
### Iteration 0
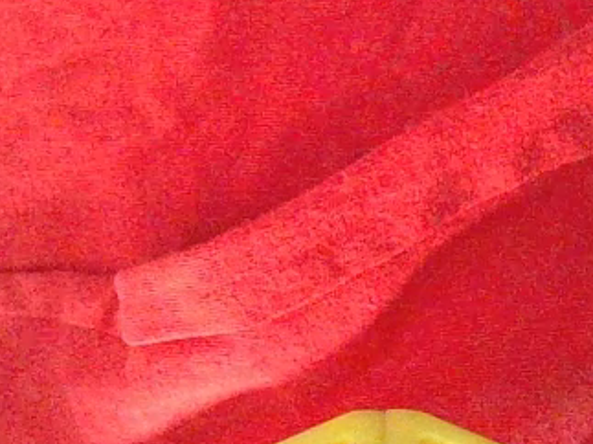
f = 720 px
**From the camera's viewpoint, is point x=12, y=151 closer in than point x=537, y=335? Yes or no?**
No.

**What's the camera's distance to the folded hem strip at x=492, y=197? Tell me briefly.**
Depth: 0.121 metres.

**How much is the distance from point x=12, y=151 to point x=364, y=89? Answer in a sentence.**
I get 0.091 metres.


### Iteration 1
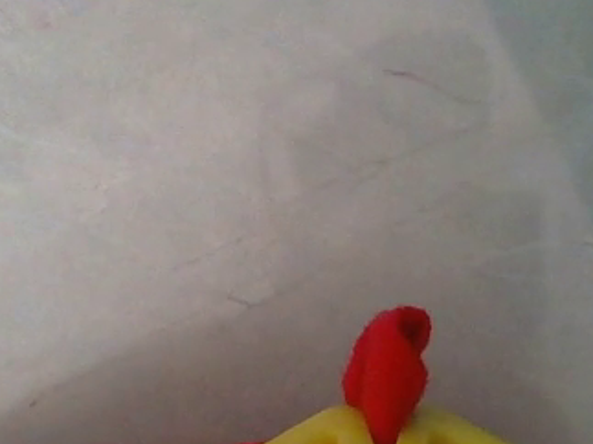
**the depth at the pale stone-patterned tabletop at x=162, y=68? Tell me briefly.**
Approximately 0.141 metres.

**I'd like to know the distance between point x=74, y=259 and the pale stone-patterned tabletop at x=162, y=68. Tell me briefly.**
Roughly 0.043 metres.

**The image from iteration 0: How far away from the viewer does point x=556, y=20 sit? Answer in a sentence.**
Point x=556, y=20 sits about 0.112 metres away.

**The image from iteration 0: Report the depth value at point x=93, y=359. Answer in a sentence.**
Its depth is about 0.171 metres.

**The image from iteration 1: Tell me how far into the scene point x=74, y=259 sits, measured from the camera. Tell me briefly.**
About 0.151 metres from the camera.

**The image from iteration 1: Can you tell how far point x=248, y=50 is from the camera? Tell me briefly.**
0.138 metres, roughly.

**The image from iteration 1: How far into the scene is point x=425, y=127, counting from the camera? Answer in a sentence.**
Its depth is about 0.136 metres.

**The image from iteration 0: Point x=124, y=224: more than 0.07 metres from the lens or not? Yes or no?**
Yes.

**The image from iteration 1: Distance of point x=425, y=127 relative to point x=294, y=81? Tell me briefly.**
roughly 0.026 metres

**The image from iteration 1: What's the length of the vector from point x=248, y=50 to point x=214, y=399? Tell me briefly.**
Best guess: 0.071 metres.

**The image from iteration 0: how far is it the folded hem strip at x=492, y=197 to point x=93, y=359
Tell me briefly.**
Somewhere around 0.100 metres.

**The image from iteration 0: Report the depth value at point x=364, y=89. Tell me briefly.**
Depth: 0.130 metres.

